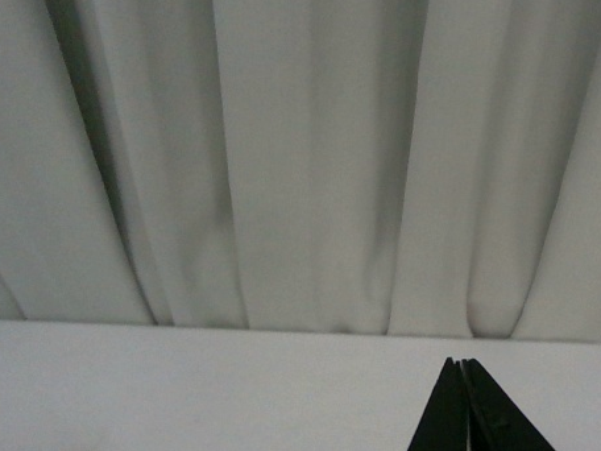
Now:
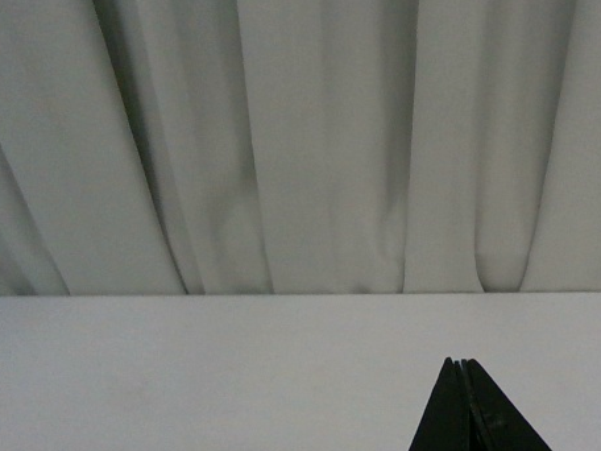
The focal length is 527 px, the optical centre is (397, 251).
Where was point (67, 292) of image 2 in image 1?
[23, 316]
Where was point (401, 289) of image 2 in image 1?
[385, 331]
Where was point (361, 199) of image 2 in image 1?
[347, 242]
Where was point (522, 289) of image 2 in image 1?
[514, 337]
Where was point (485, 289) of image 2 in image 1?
[475, 335]
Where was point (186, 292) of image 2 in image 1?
[154, 322]
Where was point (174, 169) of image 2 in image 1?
[141, 200]
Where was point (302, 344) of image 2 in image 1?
[276, 393]
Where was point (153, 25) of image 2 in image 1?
[118, 47]
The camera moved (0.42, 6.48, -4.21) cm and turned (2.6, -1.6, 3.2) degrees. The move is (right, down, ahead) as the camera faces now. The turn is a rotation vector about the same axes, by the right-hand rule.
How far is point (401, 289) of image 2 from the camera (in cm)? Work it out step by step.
Same point in image 1: (385, 331)
Lens distortion: small
With the camera's turn undone = (385, 331) rotated by (-2.6, 1.6, -3.2) degrees = (405, 356)
Disparity in y = 356 - 289 = 67 px
Pixels from centre = 356 - 251 = 105 px
Depth = (focal length * move down - pixels from centre * move ahead) / disparity = (527 * 6.48 - 105 * (-4.21)) / 67 = (3414.96 - (-442.05)) / 67 = 3857.01 / 67 = 57.6 cm
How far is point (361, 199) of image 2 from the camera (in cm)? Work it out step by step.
Same point in image 1: (347, 242)
Lens distortion: small
With the camera's turn undone = (347, 242) rotated by (-2.6, 1.6, -3.2) degrees = (362, 268)
Disparity in y = 268 - 199 = 69 px
Pixels from centre = 268 - 251 = 17 px
Depth = (focal length * move down - pixels from centre * move ahead) / disparity = (527 * 6.48 - 17 * (-4.21)) / 69 = (3414.96 - (-71.57)) / 69 = 3486.53 / 69 = 50.5 cm
